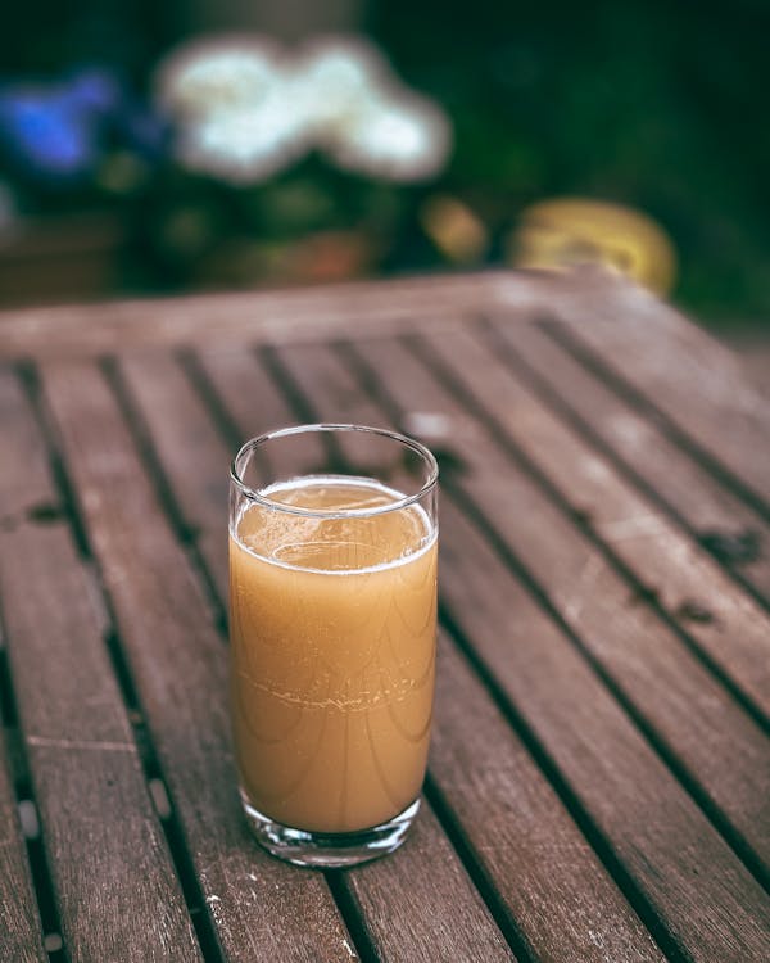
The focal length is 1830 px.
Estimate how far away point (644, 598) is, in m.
0.75
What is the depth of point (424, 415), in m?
0.88
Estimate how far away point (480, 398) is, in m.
0.90
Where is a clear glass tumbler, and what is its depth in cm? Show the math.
Position in the image: (334, 637)
Edge pixels: (330, 864), (334, 425)
Span in the image = √((334 − 330)² + (864 − 425)²) = 439 px
Physical span ≈ 14.9 cm
Depth = focal length × physical span / span in the image = 1830 × 14.9 / 439 = 62.1 cm
